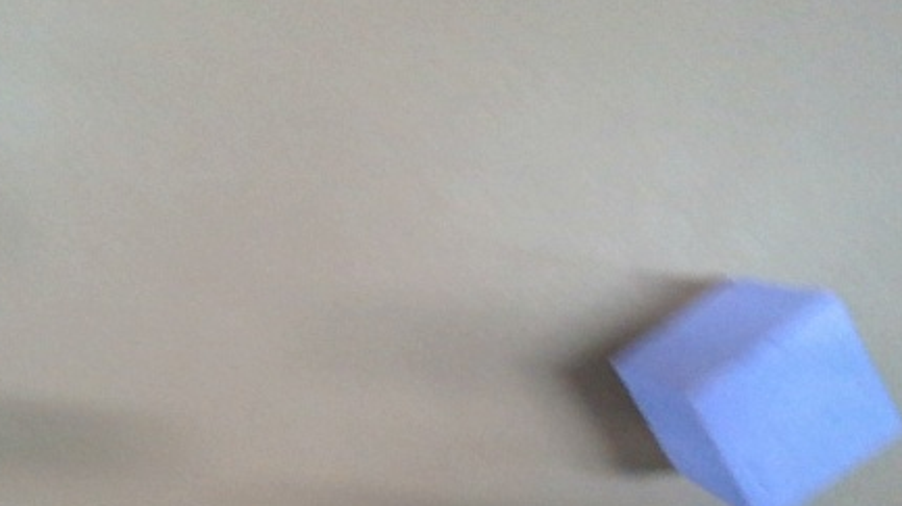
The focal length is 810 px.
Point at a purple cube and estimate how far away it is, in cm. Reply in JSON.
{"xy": [763, 400], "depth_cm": 27.4}
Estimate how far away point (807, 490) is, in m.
0.283
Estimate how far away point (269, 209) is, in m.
0.304
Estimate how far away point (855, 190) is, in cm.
32.9
